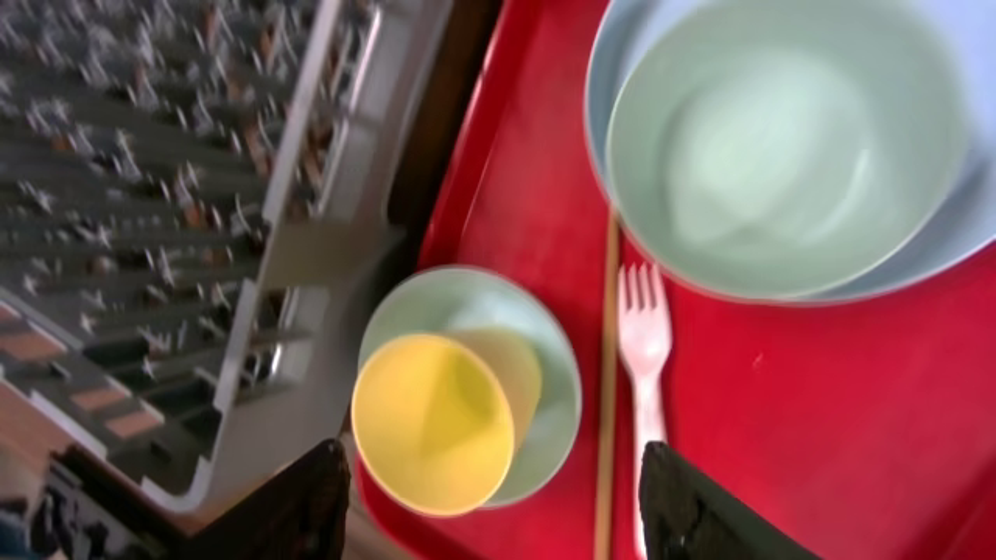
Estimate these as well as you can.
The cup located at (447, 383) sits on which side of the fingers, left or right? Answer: Looks like left.
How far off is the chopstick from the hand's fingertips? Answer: 7.2 in in a straight line.
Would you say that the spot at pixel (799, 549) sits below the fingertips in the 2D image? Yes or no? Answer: Yes.
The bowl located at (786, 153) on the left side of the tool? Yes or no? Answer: No.
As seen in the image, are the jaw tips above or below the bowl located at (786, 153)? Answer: In the image, the jaw tips are below the bowl located at (786, 153).
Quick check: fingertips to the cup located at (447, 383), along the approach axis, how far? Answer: I'd say 4.8 in.
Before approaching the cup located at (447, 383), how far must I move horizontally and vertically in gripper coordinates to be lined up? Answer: It's 0.9 in left and 2.8 in down in the gripper's frame.
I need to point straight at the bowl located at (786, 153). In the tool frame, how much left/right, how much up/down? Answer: Shift 5.2 in right and 1.1 in up.
